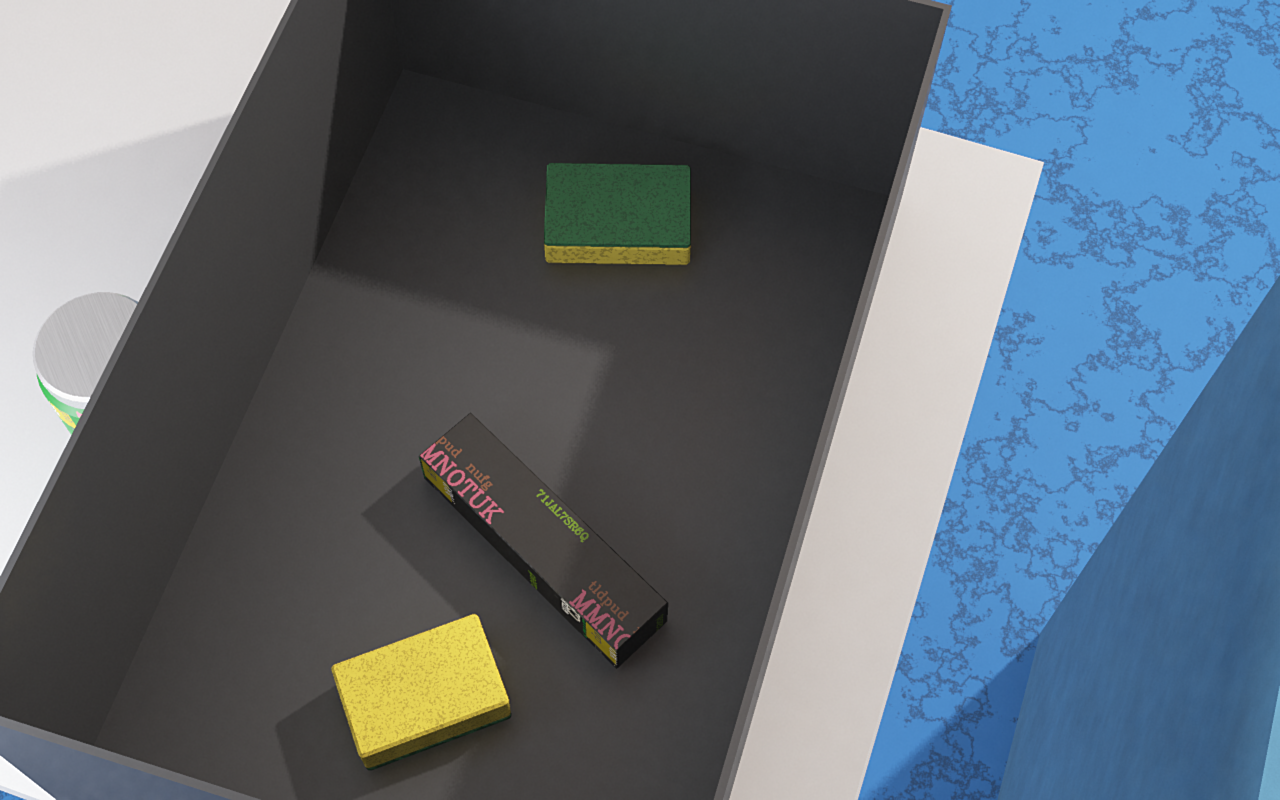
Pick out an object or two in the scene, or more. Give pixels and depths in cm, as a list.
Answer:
- box [544,540]: 111.8 cm

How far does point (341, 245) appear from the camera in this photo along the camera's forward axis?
126.1 cm

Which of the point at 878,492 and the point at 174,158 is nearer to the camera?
the point at 878,492

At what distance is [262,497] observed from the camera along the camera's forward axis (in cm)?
117.2

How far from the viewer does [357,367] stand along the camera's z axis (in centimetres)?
121.7

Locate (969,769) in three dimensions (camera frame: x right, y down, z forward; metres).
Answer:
(0.391, 0.439, 2.046)

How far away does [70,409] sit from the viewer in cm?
105.7

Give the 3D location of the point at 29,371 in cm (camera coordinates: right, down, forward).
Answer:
(-43.1, -2.0, 121.7)

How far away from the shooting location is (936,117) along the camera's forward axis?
96.94 inches

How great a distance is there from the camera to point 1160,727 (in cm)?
125.7

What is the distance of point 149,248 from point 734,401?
44.4 cm

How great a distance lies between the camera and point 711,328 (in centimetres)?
123.2

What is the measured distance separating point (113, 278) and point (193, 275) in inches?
9.19

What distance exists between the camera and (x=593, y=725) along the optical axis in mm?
1103

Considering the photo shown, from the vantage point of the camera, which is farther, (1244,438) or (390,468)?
(1244,438)

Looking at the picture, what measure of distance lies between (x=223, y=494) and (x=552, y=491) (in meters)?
0.229

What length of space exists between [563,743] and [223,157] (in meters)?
0.422
